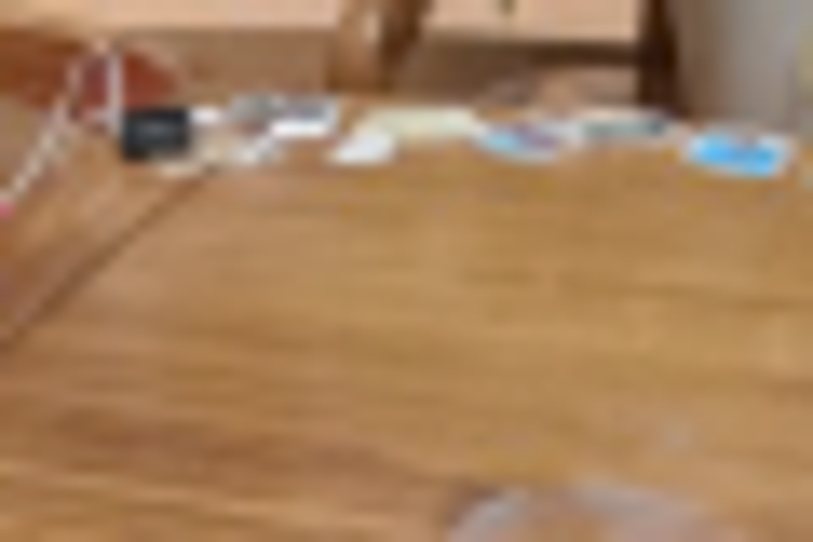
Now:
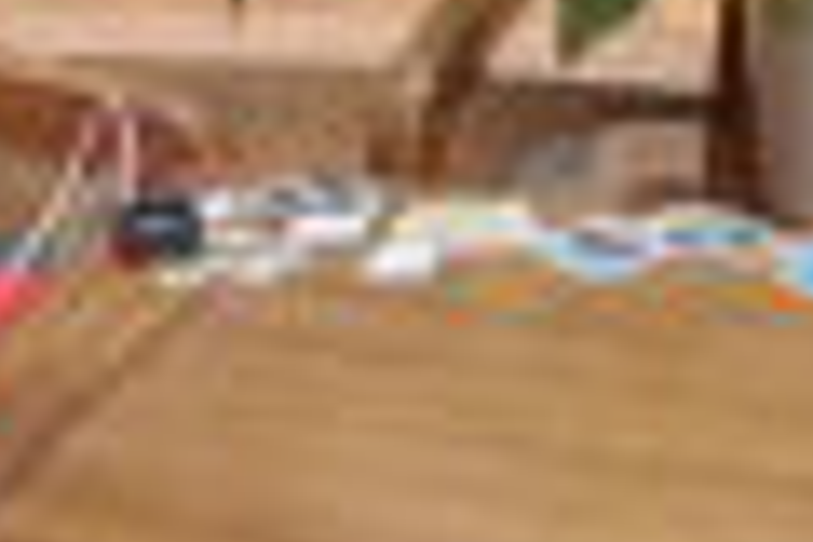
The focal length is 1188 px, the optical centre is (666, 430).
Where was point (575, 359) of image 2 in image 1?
[511, 217]
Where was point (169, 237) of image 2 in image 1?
[165, 137]
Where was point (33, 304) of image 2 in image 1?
[46, 196]
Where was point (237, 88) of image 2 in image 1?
[198, 42]
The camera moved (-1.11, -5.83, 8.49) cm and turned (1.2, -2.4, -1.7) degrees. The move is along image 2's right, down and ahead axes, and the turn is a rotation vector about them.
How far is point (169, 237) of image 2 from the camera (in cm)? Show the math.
Match in image 1: (165, 137)
Lens distortion: too large to triangulate
Estimated depth ≈ 46.8 cm
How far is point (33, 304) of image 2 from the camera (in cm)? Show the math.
Match in image 1: (46, 196)
Lens distortion: too large to triangulate
Estimated depth ≈ 43.2 cm
